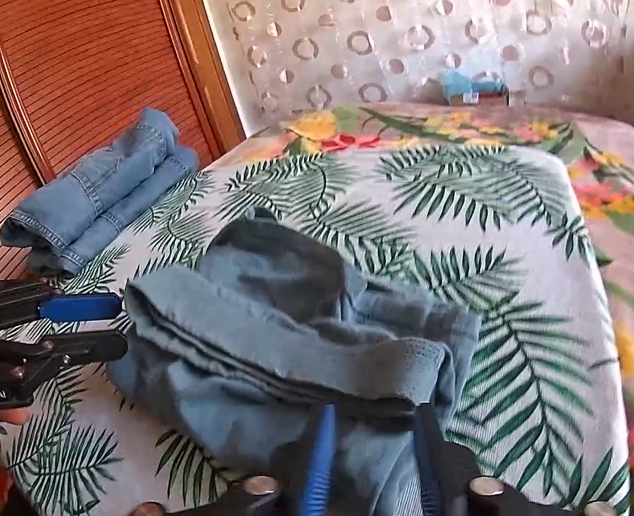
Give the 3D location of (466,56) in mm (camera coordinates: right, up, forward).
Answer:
(724, 1088, 1684)

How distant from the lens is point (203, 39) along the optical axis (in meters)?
1.99

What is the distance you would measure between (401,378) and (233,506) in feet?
0.32

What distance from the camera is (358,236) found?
0.30 metres

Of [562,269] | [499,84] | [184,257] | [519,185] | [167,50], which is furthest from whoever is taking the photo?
[499,84]

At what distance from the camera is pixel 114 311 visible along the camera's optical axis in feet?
0.78

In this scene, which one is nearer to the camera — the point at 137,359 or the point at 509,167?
the point at 137,359

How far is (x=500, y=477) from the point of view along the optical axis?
5.03 inches

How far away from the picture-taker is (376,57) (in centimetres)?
186.6

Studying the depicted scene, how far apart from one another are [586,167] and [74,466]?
1119 mm

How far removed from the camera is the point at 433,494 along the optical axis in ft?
0.23

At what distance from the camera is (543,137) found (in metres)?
0.98

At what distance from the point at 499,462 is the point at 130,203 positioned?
1.722ft

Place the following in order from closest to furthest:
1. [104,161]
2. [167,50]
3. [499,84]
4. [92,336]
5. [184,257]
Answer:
[92,336] < [184,257] < [104,161] < [167,50] < [499,84]

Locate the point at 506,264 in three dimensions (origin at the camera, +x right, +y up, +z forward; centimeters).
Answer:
(12.5, -0.1, 23.2)

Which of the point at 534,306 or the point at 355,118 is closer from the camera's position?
the point at 534,306

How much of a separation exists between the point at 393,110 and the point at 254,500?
57.15 inches

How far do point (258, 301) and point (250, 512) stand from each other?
0.635 feet

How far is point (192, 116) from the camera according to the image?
1.33m

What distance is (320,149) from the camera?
1229mm

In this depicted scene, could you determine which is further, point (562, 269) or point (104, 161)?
point (104, 161)

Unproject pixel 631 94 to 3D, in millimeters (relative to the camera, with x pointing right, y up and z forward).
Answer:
(1534, 944, 1321)

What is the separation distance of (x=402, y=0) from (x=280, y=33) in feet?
2.35
